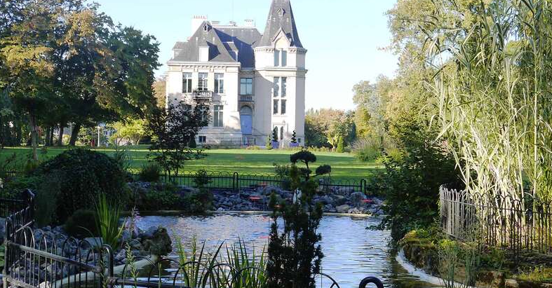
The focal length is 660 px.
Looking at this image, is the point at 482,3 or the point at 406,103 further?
the point at 406,103

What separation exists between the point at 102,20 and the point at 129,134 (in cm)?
1775

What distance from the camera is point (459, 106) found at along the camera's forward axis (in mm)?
9542

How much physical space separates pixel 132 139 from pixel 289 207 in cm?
5456

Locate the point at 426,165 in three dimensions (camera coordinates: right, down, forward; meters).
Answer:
(2.67, 0.39, 11.59)

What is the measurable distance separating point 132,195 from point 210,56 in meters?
49.6

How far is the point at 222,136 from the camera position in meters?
65.3

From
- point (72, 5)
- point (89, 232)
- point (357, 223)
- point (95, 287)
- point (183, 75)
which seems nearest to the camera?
point (95, 287)

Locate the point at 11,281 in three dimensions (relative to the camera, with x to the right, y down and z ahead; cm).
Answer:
(-283, 147, 710)

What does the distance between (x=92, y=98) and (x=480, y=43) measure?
115 ft

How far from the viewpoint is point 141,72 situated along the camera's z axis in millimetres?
39855

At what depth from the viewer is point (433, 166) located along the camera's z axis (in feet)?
37.9

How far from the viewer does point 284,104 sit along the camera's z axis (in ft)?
218

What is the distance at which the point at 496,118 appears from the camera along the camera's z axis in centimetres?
926

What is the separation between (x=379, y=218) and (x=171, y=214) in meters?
5.39

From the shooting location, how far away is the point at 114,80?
39.8 metres

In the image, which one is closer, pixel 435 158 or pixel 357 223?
pixel 435 158

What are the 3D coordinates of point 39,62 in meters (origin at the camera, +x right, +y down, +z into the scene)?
(-12.78, -4.40, 35.81)

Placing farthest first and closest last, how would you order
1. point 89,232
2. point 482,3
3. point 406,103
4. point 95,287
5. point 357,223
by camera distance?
1. point 406,103
2. point 357,223
3. point 89,232
4. point 482,3
5. point 95,287

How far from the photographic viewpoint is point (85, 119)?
4254 centimetres

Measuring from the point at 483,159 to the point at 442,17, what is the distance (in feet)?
8.92

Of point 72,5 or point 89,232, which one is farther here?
point 72,5

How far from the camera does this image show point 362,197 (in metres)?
19.9
